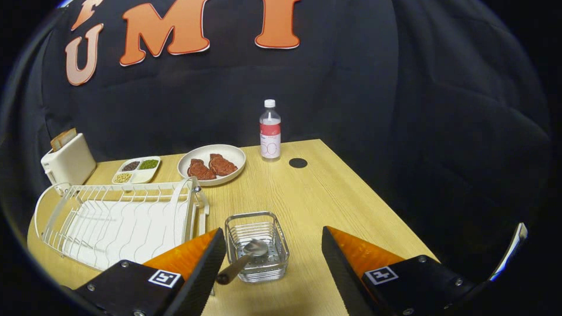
Distance from the basket near (267, 271) to the spot at pixel (117, 110)? Use a full sentence.
=> The actual distance between the spot at pixel (117, 110) and the basket near (267, 271) is close to 29.5 inches.
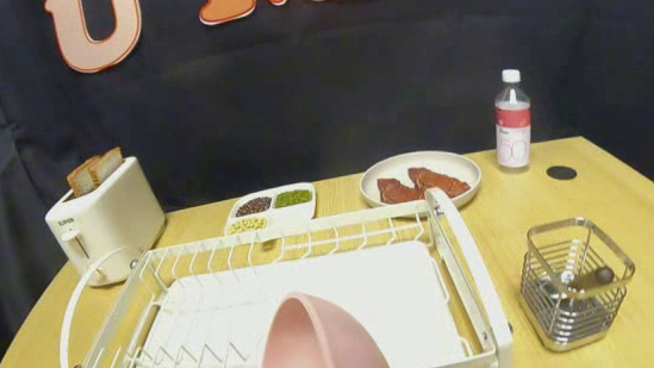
Distance from the spot at pixel (125, 110) to the spot at pixel (83, 332)? Use a full sentence.
=> The actual distance between the spot at pixel (83, 332) and the spot at pixel (125, 110) is close to 20.6 inches.
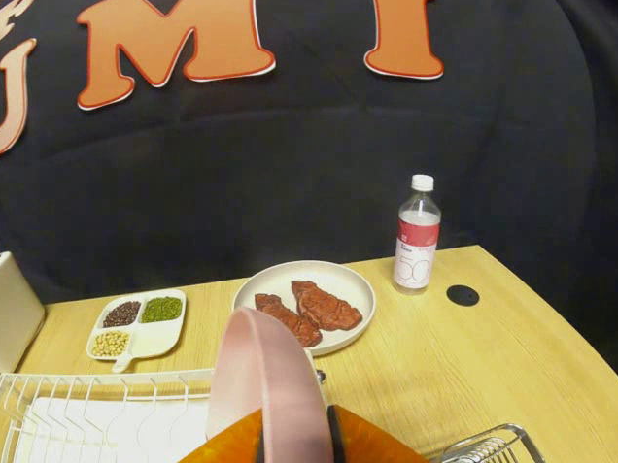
Distance from the dish rack near (55, 434) to the spot at pixel (65, 127)? Use a full sentence.
=> The actual distance between the spot at pixel (65, 127) and the dish rack near (55, 434) is close to 21.5 inches.
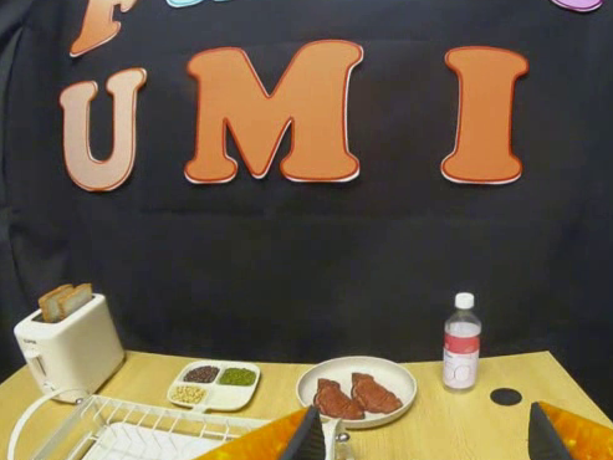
Distance from the black disc near (505, 395) to the spot at pixel (594, 153)? Use a full sentence.
=> The actual distance between the spot at pixel (594, 153) and the black disc near (505, 395) is close to 21.8 inches.
